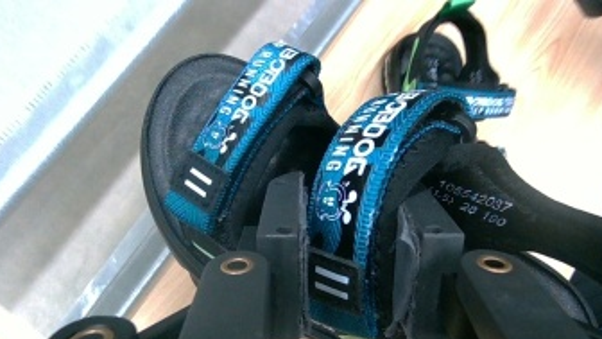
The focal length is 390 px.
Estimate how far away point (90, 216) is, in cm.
33.4
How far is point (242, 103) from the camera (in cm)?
12.3
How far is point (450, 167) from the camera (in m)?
0.123
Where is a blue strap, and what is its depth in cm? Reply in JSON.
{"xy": [255, 103], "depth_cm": 12.1}
